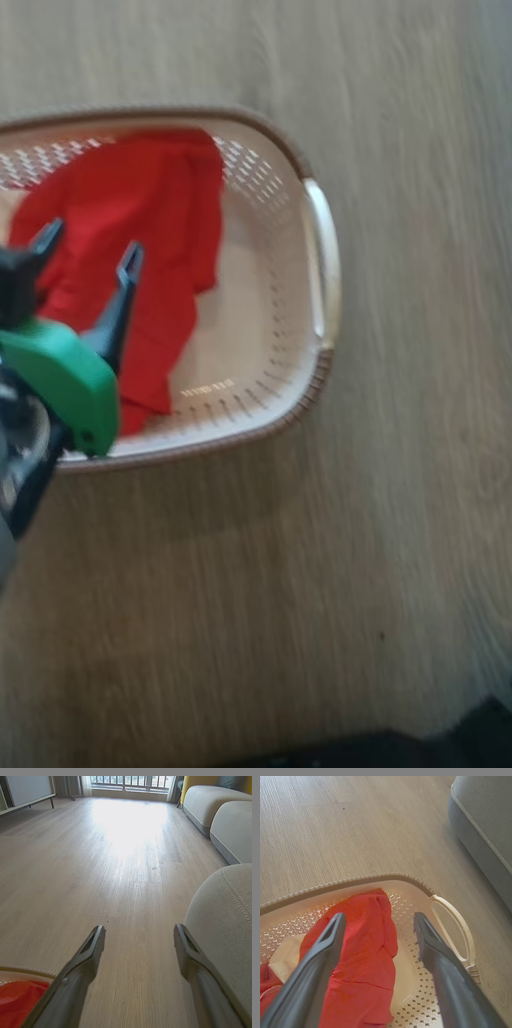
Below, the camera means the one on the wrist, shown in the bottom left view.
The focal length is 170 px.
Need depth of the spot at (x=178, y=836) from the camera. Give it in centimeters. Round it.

About 160cm

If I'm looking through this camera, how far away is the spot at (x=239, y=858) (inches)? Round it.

About 37in

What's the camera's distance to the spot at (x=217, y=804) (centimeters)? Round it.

About 139cm

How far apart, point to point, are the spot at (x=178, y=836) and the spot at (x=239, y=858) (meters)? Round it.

About 0.77m

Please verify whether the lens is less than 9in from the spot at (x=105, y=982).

No

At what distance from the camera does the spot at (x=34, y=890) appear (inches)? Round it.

About 35in

